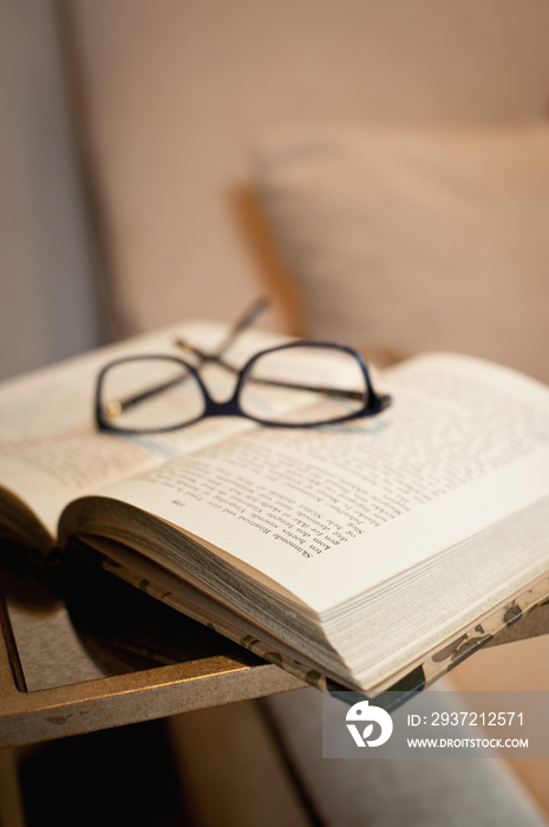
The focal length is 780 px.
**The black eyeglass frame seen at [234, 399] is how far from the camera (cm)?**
Somewhere near 33.8 cm.

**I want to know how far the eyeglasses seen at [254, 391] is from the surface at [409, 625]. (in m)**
Looks like 0.168 m.

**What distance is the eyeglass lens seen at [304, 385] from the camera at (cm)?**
35.6 cm from the camera.

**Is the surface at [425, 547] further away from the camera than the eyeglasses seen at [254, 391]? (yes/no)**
No

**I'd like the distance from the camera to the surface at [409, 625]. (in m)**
Its depth is about 0.226 m.

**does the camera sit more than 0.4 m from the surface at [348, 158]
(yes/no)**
Yes

